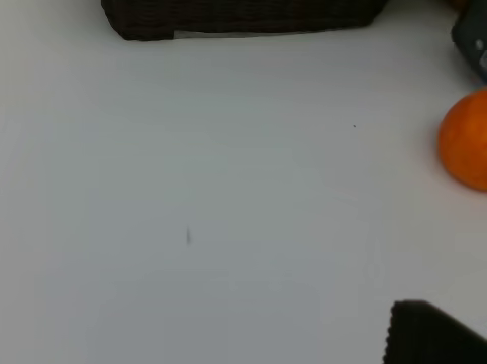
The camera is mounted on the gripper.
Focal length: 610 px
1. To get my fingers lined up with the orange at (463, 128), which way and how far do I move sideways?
It comes to 21.1 cm to the right.
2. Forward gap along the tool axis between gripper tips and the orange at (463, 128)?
32.1 cm from the fingertips.
